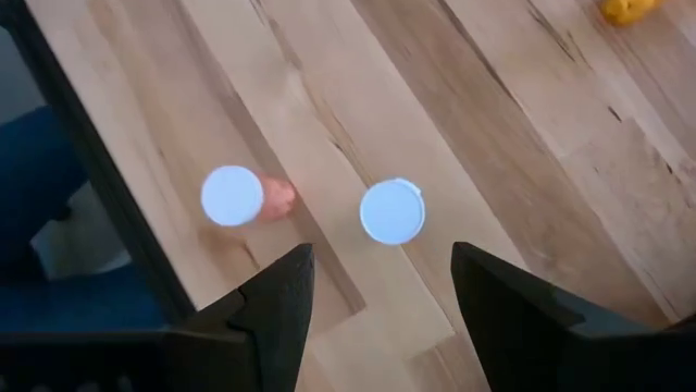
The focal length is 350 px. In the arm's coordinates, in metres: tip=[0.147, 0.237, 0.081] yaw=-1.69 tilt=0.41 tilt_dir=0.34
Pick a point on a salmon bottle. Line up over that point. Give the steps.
Salmon bottle: at (245, 196)
Spot straight below the gripper: (396, 245)
Gap right in the picture ≈ -0.065 m
Gap up in the picture ≈ 0.019 m
Picture right, in the arm's axes = (cos(yaw), sin(yaw)) = (cos(-1.69), sin(-1.69)) = (-0.119, -0.993)
Picture up, in the arm's axes = (-sin(yaw), cos(yaw)) = (0.993, -0.119)
Move = gap right * picture right + gap up * picture up = -0.065 * (-0.119, -0.993) + 0.019 * (0.993, -0.119) = (0.027, 0.062) m
Goal = tip + move = (0.147, 0.237) + (0.027, 0.062) = (0.174, 0.299) m
Length of the move = sqrt(0.027^2 + 0.062^2) = 0.068 m
Lined up before the move (within 0.02 m)? 0.068 >= 0.02, so no
